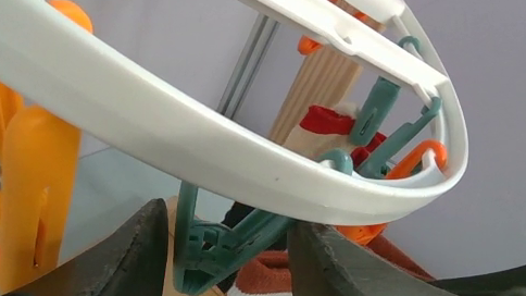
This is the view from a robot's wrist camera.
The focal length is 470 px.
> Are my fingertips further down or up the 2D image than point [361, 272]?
up
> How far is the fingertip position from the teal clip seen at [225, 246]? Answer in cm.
1.6
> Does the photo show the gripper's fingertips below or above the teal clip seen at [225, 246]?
above
